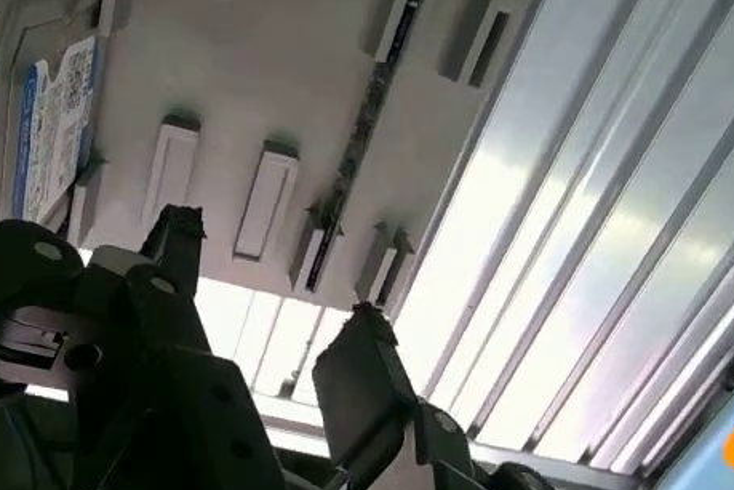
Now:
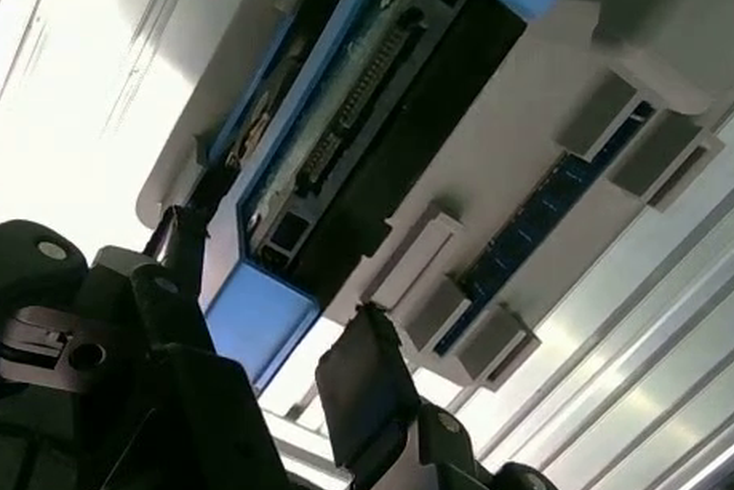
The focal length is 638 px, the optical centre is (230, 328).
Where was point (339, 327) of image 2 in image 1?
[230, 284]
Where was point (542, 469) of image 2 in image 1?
[505, 385]
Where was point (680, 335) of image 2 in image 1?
[601, 213]
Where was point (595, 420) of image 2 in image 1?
[542, 323]
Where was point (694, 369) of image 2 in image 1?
[635, 245]
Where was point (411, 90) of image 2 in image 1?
out of view
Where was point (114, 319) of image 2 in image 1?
on the gripper
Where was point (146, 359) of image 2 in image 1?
on the gripper
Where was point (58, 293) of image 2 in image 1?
on the gripper
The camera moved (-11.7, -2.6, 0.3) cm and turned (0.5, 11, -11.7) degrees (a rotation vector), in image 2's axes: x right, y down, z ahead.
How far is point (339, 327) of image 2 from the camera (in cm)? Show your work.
Match in image 1: (230, 284)
Lens distortion: small
With the camera's turn undone = (230, 284) rotated by (-0.5, -11, 11.7) degrees = (115, 277)
Shift in x = 115 - 339 = -224 px
Pixels from centre = 115 - 230 = -115 px
Depth = (focal length * move right - pixels from centre * move ahead) / shift = (638 * (-11.7) - (-115) * 0.3) / (-224) = (-7464.6 - (-34.5)) / (-224) = -7430.1 / (-224) = 33.2 cm
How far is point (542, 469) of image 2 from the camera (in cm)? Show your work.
Match in image 1: (505, 385)
Lens distortion: small
With the camera's turn undone = (505, 385) rotated by (-0.5, -11, 11.7) degrees = (354, 427)
Shift in x = 354 - 542 = -188 px
Pixels from centre = 354 - 230 = 124 px
Depth = (focal length * move right - pixels from centre * move ahead) / shift = (638 * (-11.7) - 124 * 0.3) / (-188) = (-7464.6 - 37.2) / (-188) = -7501.8 / (-188) = 39.9 cm
